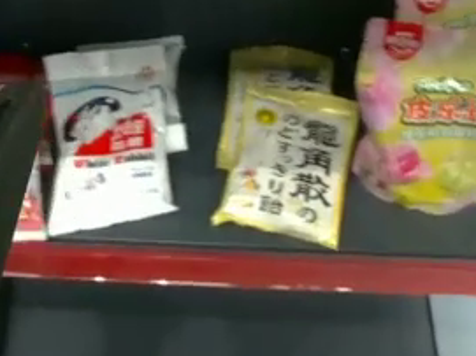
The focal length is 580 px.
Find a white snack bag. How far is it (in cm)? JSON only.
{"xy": [106, 90], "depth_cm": 68.6}
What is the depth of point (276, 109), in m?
0.700
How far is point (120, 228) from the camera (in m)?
0.623
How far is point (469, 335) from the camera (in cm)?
107.0
